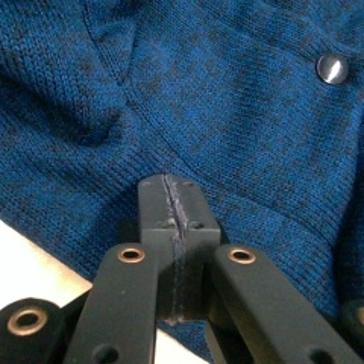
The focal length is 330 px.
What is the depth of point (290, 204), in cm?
12.1
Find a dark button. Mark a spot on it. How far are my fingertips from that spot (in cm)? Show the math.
Where the fingertips would meet: at (166, 201), depth ≈ 11.2 cm
Dark button: at (332, 68), depth ≈ 14.0 cm
Ahead = object depth - fingertip depth = 14.0 - 11.2 = 2.8 cm
Right of the fingertips ≈ 7.4 cm
Down from the fingertips ≈ -5.5 cm
Distance = √(ahead² + right² + down²) = √(2.8² + 7.4² + (-5.5)²) = 9.6 cm
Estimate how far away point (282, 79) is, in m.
0.135
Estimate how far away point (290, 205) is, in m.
0.121
